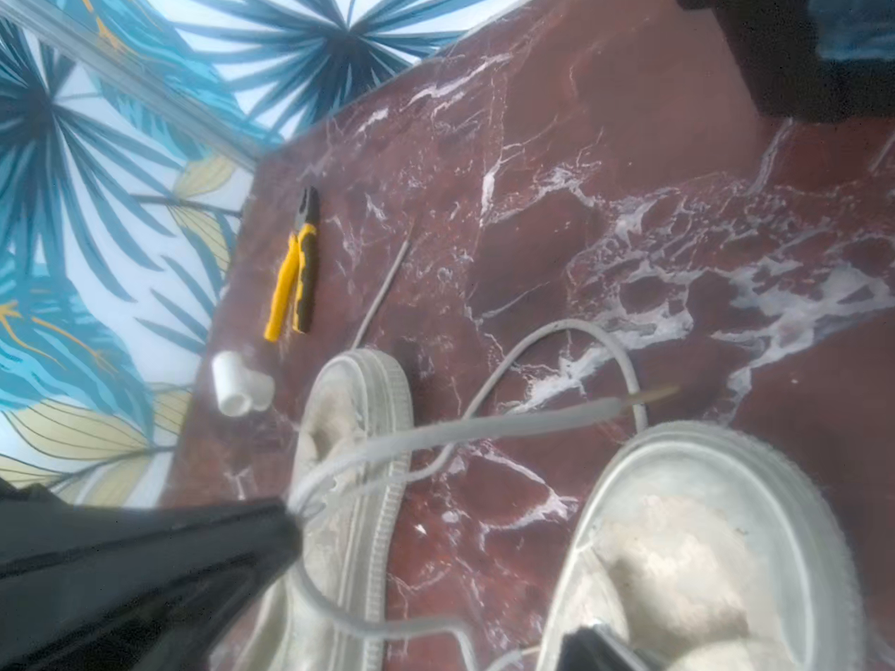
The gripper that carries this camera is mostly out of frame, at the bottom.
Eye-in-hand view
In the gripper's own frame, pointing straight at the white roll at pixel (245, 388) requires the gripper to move down.
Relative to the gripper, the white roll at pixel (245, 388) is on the left.
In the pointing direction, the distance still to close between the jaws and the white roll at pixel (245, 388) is 37.5 cm.
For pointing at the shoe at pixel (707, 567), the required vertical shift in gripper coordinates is down.
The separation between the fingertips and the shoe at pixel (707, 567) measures 15.5 cm.
